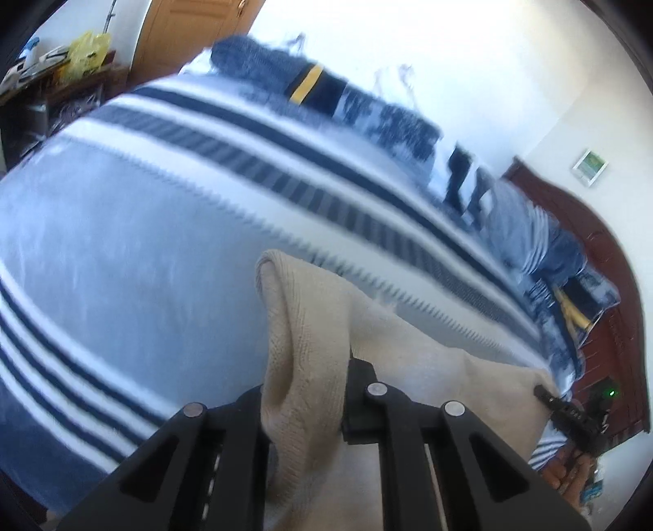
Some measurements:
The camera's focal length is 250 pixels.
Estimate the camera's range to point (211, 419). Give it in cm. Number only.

6.4

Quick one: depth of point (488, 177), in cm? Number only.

78.1

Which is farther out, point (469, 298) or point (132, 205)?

point (469, 298)

